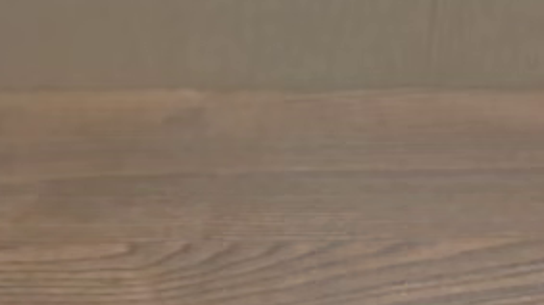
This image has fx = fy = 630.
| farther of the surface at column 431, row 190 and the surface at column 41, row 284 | the surface at column 431, row 190 |
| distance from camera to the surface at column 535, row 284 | 14.3in |
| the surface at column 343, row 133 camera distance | 21.1in |
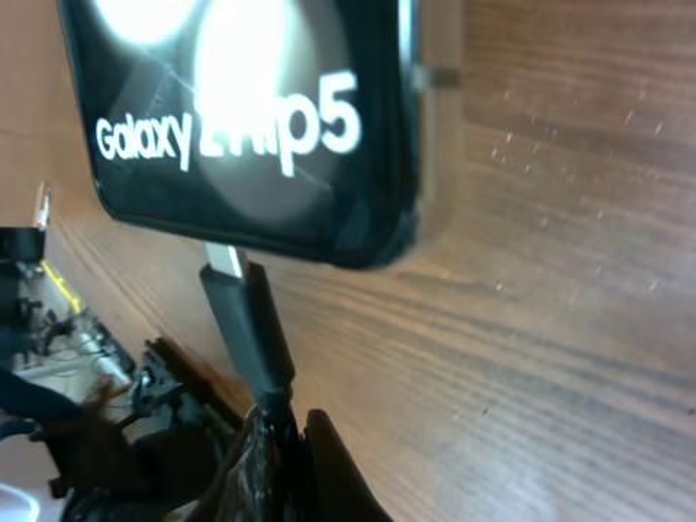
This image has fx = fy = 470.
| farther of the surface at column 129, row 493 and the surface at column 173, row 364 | the surface at column 173, row 364 |
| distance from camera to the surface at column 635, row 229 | 8.9in |
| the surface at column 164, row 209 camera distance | 2.7in |
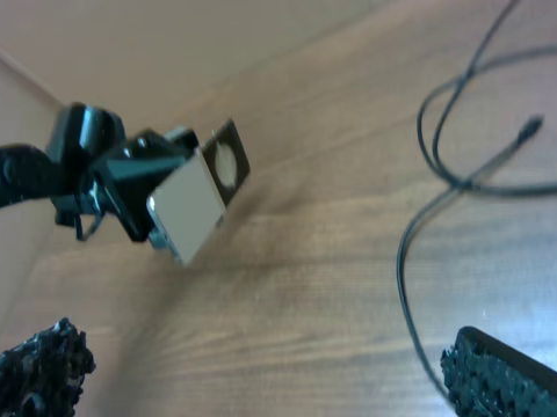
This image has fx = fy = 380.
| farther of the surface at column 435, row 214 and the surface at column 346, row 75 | the surface at column 346, row 75 |
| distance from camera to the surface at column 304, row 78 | 25.5in |
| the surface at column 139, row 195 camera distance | 15.2in |
